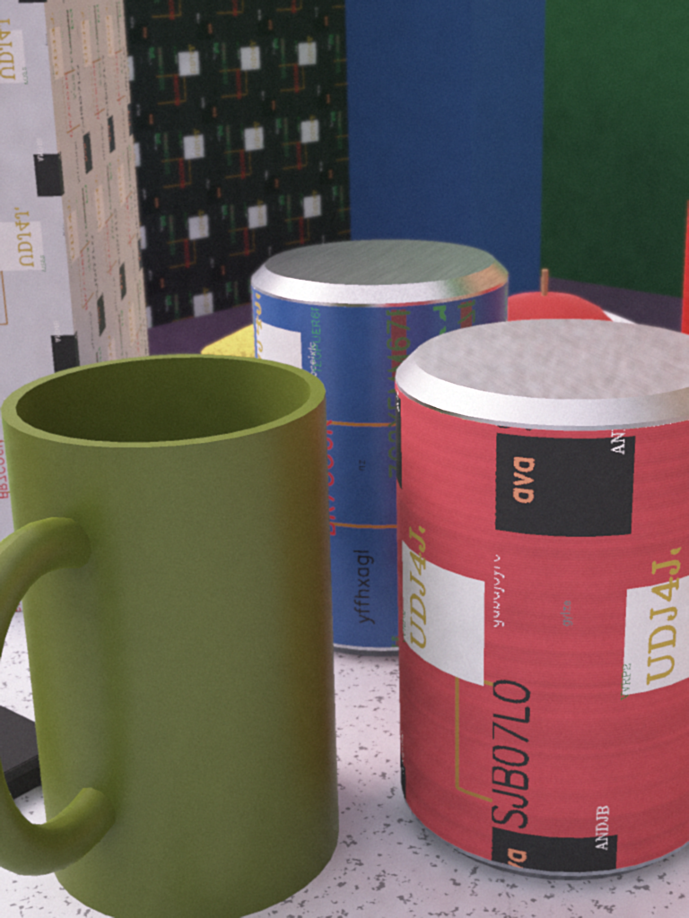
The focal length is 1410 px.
Would you say the can at x=545, y=593 or the spot at pixel x=318, y=47 is farther from the camera? spot at pixel x=318, y=47
Estimate the camera's range to the spot at pixel x=305, y=820. Measure in millimetres. Just the number. 305
The spot at pixel x=414, y=400 and the spot at pixel x=295, y=342: which is further from the camera? spot at pixel x=295, y=342
dist the can at x=545, y=593 to the spot at pixel x=256, y=424 in millimetres? Just the number. 80
From where this photo was taken, how far away is the spot at pixel x=256, y=424 in millimetres? Just the number. 323
I'd like to know how much farther the spot at pixel x=269, y=261 is than the spot at pixel x=259, y=878 from where the camera is. Measure in millimetres. Just the number. 110
